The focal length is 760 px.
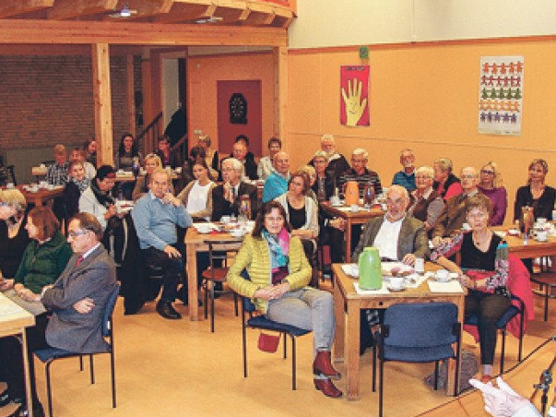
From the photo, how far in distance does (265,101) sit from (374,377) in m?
8.78

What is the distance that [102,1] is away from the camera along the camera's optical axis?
912 cm

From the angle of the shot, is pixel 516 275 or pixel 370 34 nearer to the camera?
pixel 516 275

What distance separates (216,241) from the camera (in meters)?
7.00

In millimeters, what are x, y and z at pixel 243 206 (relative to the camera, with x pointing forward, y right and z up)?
(7681, -348, 23)

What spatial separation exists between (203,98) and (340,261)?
729 cm

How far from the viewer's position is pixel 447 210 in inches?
297

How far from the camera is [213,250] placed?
747 cm

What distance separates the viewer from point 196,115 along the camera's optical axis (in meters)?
15.4

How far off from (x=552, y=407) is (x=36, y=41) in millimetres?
8409

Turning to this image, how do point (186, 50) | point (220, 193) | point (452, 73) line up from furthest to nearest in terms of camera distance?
point (186, 50), point (452, 73), point (220, 193)

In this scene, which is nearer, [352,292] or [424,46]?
[352,292]

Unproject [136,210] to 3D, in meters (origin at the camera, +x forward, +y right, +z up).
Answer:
(7.39, -1.39, -0.02)

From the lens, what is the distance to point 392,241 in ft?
20.8

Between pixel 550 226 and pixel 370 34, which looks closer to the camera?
pixel 550 226

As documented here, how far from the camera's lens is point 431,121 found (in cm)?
1057

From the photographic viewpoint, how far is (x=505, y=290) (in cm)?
571

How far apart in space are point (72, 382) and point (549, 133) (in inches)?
246

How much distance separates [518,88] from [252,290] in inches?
209

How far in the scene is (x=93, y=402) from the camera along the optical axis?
18.2 ft

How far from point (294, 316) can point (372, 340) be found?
2.57 feet

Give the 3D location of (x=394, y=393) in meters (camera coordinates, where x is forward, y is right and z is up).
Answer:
(5.63, 0.86, -1.37)

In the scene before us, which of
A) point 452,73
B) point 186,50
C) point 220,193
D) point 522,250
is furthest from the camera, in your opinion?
point 186,50
